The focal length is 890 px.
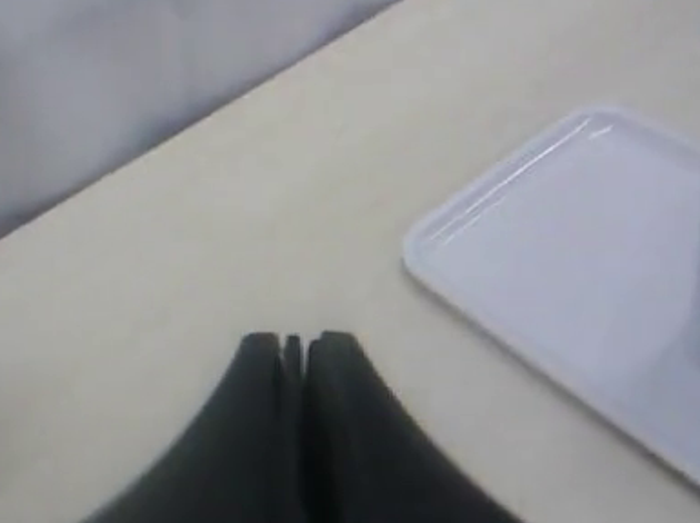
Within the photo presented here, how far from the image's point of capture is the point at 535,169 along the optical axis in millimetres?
590

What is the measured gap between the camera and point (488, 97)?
25.63 inches

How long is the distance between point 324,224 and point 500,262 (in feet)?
0.382

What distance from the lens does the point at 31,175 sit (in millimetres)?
603

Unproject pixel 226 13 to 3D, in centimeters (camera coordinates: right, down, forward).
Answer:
(-9.1, -18.3, 64.5)

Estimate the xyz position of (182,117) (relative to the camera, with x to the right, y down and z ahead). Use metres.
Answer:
(-0.126, -0.109, 0.664)

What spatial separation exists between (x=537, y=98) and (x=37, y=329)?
37.4 cm

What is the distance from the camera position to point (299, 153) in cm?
63.5

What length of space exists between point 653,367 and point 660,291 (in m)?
0.053

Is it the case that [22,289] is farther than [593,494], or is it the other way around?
[22,289]

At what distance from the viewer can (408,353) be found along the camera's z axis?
1.633 feet

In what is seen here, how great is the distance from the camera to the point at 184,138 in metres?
0.668

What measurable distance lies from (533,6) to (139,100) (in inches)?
13.00

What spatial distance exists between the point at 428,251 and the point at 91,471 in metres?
0.229

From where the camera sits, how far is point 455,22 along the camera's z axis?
0.729 meters

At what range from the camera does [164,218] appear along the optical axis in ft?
1.985

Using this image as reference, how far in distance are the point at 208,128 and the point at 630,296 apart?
334 mm

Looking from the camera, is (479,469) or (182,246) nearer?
(479,469)

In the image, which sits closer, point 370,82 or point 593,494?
point 593,494

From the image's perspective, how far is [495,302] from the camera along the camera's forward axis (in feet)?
1.689

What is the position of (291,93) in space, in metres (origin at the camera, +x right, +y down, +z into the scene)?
(-0.045, -0.131, 0.690)
